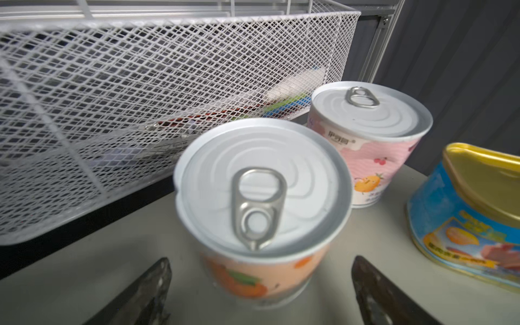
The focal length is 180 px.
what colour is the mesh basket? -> the mesh basket is white.
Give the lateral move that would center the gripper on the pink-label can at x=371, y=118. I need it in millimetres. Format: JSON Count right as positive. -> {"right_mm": 75}
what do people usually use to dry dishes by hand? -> a dish towel
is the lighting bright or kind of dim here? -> it's fairly dim, with soft light on the can lids.
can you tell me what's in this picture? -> three cans with pull tabs or metal lids sit on a pale surface next to a white mesh basket, with dark gripper fingers poking in at the bottom.
